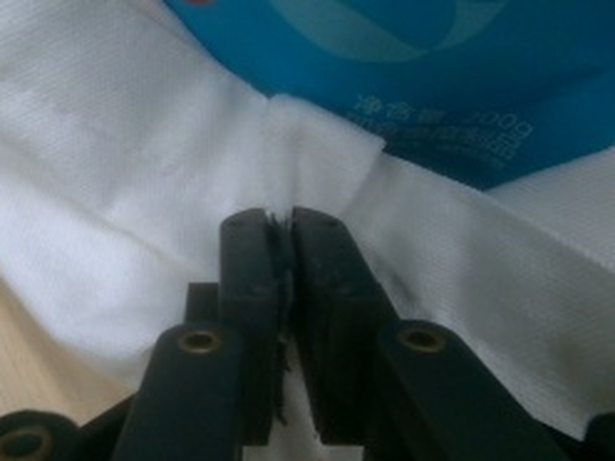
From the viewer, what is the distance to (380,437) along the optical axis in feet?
0.24

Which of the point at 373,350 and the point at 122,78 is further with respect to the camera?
the point at 122,78

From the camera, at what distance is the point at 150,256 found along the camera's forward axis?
10.9 cm

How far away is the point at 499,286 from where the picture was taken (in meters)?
0.12

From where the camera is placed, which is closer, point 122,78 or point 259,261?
point 259,261

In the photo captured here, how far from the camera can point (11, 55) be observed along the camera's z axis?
4.71 inches

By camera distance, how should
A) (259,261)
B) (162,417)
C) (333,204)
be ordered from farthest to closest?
1. (333,204)
2. (259,261)
3. (162,417)

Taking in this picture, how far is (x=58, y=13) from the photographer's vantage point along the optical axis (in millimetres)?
124

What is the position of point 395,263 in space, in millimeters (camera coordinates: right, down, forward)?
(19, 7, 123)

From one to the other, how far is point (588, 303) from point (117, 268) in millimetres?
90

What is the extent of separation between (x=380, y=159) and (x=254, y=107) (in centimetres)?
3.3

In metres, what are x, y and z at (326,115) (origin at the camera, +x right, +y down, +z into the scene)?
(0.004, -0.025, 0.120)

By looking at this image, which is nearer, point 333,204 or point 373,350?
point 373,350

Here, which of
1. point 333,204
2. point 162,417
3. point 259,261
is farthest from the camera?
point 333,204

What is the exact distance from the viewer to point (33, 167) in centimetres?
11.6

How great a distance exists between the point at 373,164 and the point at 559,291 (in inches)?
1.74

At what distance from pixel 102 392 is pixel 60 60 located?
0.264ft

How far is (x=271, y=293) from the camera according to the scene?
0.260 ft

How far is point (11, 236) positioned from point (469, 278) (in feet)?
0.32

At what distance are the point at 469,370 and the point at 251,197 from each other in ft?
0.22

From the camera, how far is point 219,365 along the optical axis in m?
0.06

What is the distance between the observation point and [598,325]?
0.11 metres

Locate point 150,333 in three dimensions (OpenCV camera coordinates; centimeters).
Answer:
(-2.9, 1.9, 9.8)
